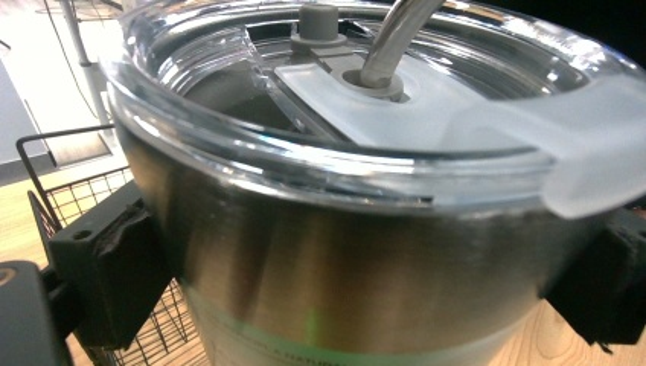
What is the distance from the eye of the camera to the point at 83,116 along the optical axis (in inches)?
78.93

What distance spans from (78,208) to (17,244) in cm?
6.2

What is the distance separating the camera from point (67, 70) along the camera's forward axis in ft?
7.68

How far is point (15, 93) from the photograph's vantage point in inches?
54.35

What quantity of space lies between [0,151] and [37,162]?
0.13 m

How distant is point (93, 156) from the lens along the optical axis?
1666 mm

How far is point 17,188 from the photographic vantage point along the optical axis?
0.38m

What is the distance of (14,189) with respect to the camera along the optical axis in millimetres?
382

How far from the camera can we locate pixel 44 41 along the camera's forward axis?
261.0 cm

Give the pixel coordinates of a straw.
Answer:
[392,37]

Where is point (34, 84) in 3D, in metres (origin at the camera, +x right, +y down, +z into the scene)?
(-2.054, -0.701, 2.333)

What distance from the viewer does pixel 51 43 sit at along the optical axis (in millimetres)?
2582

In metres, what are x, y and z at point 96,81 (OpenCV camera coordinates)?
(-1.118, -0.502, 1.619)

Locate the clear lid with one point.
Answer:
(366, 99)
